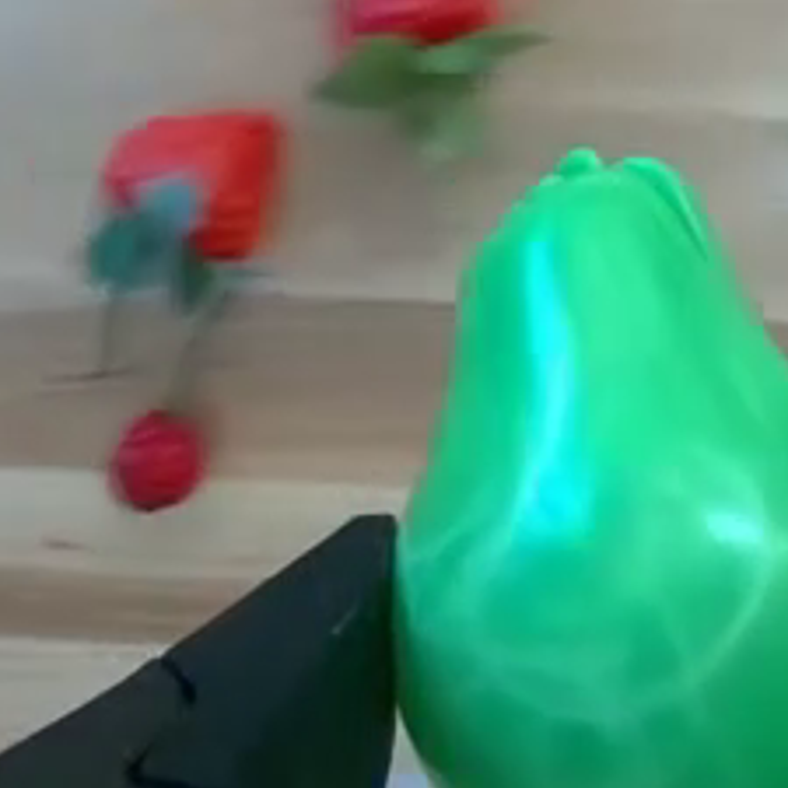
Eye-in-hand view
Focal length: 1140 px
<question>Once the photo is flipped left to right, which side of the frame holds the green toy pear, right or left?
A. left
B. right</question>
<answer>A</answer>
<question>Split the photo with one vertical cut so the cherry at (155, 457) and the green toy pear land in different parts: is the green toy pear in the left or right part?
A. right
B. left</question>
<answer>A</answer>
<question>If a torch held at the camera lights two identical objects, which ends up lit more weakly, the cherry at (155, 457) or the green toy pear?
A. the cherry
B. the green toy pear</question>
<answer>A</answer>
<question>To slide the cherry at (155, 457) to the horizontal centre of the photo, which way should it move, left or right?
A. left
B. right</question>
<answer>B</answer>
